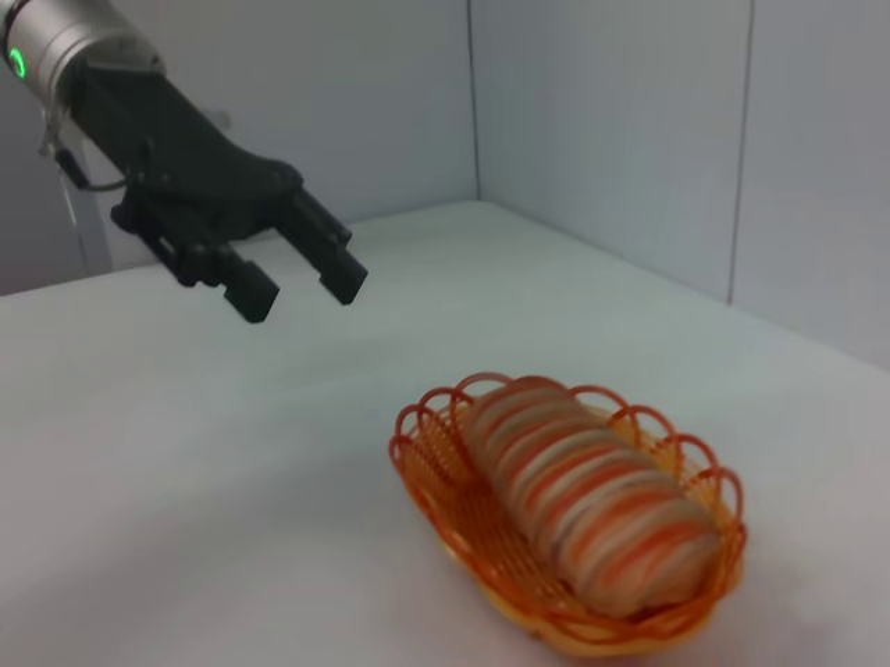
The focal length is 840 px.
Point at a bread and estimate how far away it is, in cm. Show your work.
Position in the image: (607, 517)
Opposite edges: (535, 552), (632, 447)
Size in the image = sqrt((632 - 535)^2 + (552 - 447)^2) = 143 px
True size ≈ 5.9 cm
Depth = focal length * true size / size in the image = 840 * 5.9 / 143 = 34.7 cm
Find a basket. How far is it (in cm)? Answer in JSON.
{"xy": [440, 475], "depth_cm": 40.9}
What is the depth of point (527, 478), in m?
0.35
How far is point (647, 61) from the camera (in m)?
0.64
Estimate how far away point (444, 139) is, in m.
0.90
